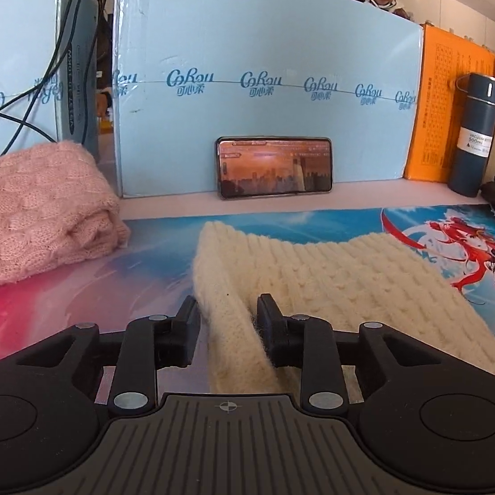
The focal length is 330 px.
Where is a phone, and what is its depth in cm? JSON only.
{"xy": [272, 167], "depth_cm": 41.0}
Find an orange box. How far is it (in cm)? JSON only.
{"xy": [443, 101], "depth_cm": 48.2}
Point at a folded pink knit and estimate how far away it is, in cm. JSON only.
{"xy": [6, 223], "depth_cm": 21.2}
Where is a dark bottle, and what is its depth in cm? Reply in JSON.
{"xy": [474, 134], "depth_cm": 44.9}
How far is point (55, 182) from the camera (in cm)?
25.4
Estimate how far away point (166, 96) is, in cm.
34.9
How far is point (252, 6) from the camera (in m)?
0.331
